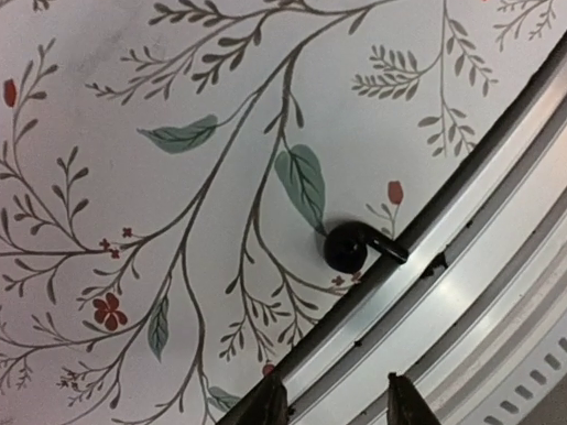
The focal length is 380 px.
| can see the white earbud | No. |
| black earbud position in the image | (351, 247) |
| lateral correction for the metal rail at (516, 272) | Right 3 inches. |
